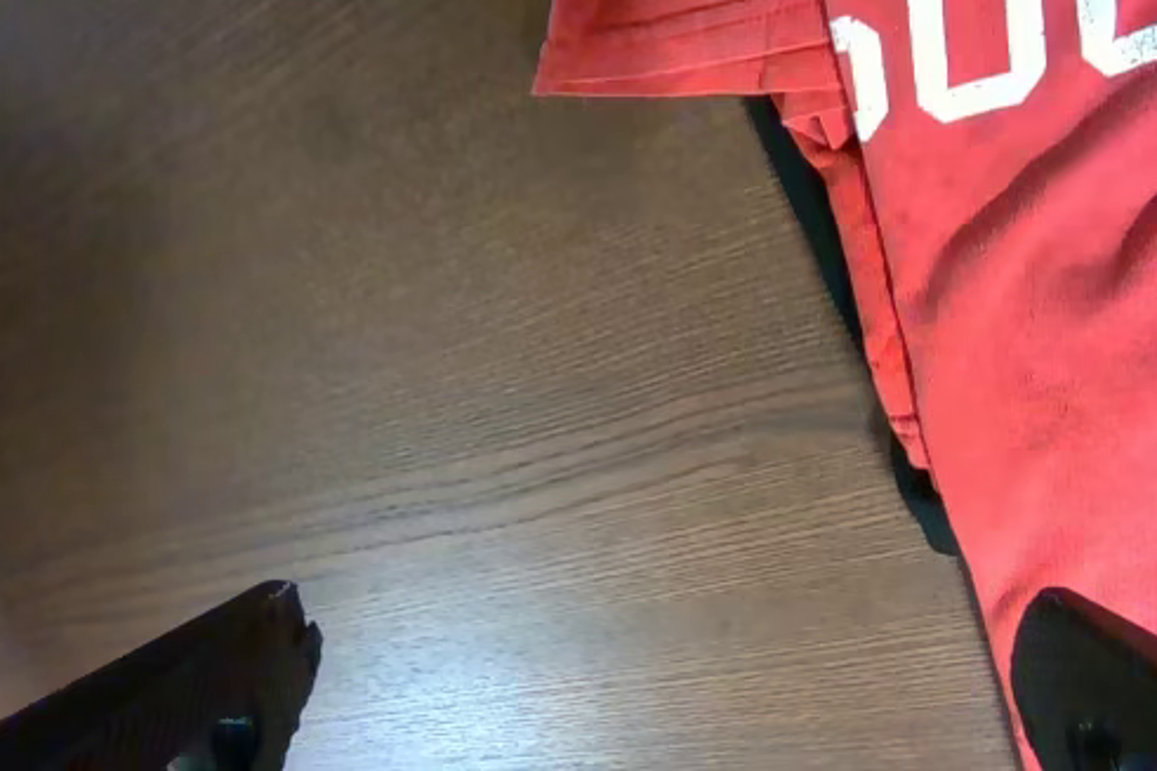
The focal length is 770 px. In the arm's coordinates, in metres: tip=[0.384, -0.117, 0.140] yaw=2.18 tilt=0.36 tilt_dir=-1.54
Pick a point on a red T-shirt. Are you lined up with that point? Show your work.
Red T-shirt: pixel (1111, 133)
Spot straight below the gripper: (810, 352)
Gap right in the picture ≈ 0.068 m
Gap up in the picture ≈ 0.064 m
Picture right, in the arm's axes = (cos(yaw), sin(yaw)) = (cos(2.18), sin(2.18)) = (-0.572, 0.820)
Picture up, in the arm's axes = (-sin(yaw), cos(yaw)) = (-0.820, -0.572)
Move = gap right × picture right + gap up × picture up = 0.068 × (-0.572, 0.820) + 0.064 × (-0.820, -0.572) = (-0.091, 0.019) m
New position = tip + move = (0.384, -0.117) + (-0.091, 0.019) = (0.293, -0.098) m
Distance to move = √((-0.091)² + 0.019²) = 0.093 m
Lined up (within 0.02 m)? 0.093 ≥ 0.02, so no
